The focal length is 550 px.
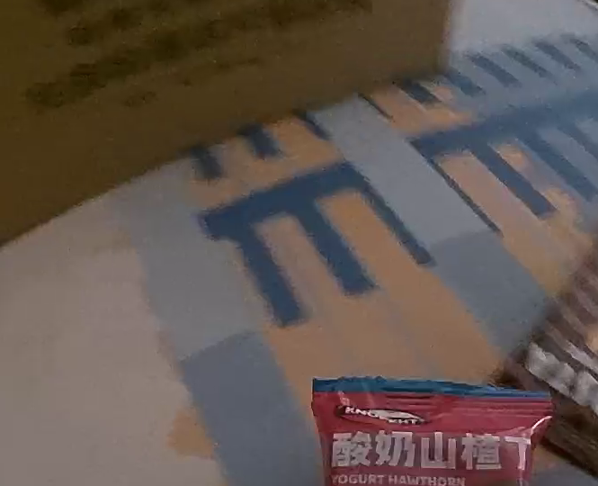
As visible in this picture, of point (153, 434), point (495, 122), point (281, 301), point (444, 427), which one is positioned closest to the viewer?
point (444, 427)

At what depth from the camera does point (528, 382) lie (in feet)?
0.443

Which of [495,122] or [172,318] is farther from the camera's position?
[495,122]

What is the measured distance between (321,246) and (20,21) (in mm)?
134

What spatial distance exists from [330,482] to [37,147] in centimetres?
16.7

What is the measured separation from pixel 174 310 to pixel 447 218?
0.098m

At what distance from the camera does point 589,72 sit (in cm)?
26.0

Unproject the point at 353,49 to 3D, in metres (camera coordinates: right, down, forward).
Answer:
(0.020, -0.084, 0.229)

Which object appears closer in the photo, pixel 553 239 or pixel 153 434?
pixel 153 434

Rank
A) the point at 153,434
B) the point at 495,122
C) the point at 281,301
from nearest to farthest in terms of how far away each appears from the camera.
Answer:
the point at 153,434 < the point at 281,301 < the point at 495,122

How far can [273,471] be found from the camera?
0.137 metres

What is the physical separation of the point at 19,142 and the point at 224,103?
0.083 metres

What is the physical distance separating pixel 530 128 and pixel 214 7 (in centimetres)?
14.0

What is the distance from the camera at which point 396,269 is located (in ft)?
0.584

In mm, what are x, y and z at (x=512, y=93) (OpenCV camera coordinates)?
(97, -76, 246)

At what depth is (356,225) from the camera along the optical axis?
193mm

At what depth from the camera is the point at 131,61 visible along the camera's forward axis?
192 millimetres

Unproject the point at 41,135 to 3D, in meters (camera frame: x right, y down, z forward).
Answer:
(-0.099, -0.046, 0.194)

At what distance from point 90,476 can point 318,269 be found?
96mm

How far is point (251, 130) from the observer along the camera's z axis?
0.790 feet

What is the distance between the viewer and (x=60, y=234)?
0.704 ft

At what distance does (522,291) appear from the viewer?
166mm

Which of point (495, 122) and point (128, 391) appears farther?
point (495, 122)
